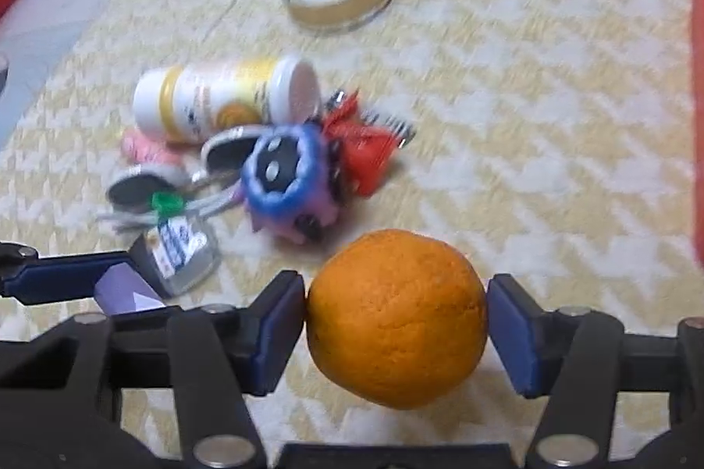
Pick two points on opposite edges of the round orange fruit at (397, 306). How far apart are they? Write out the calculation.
Real size: about 4.5 cm
Opposite edges: (397, 229), (397, 410)
Apparent size = 410 - 229 = 181 px
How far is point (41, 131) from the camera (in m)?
0.400
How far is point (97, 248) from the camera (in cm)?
30.4
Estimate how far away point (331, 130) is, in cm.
29.2
